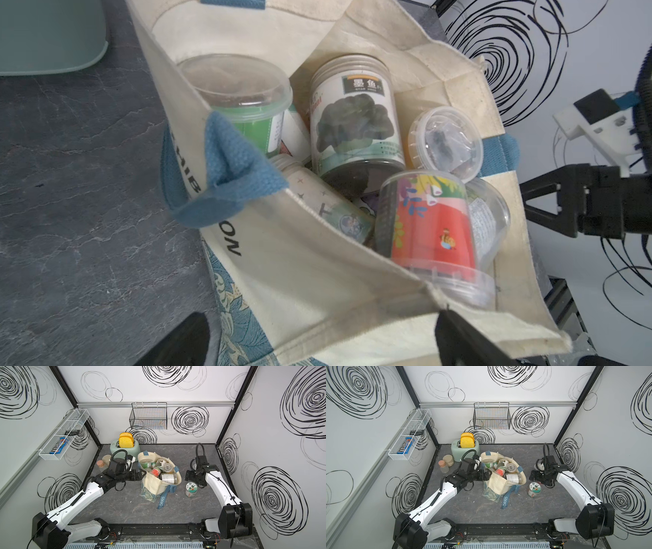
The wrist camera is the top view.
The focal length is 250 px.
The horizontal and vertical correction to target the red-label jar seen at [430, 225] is 2 inches to the right and 0 inches up.
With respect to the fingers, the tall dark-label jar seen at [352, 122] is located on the right.
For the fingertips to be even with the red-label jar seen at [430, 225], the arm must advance 2 inches.
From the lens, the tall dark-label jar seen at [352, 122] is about 8 inches away.
